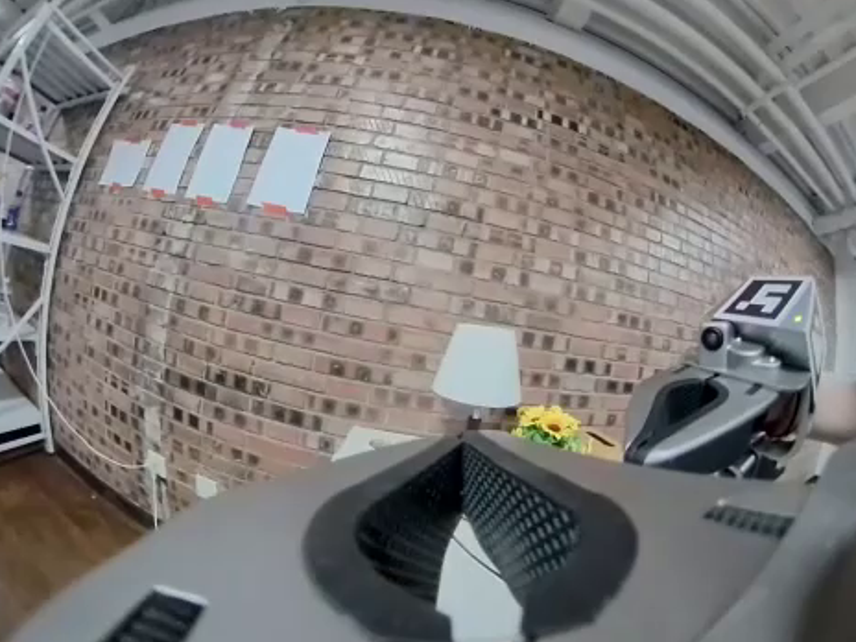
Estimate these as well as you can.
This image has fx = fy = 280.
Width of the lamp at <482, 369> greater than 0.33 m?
no
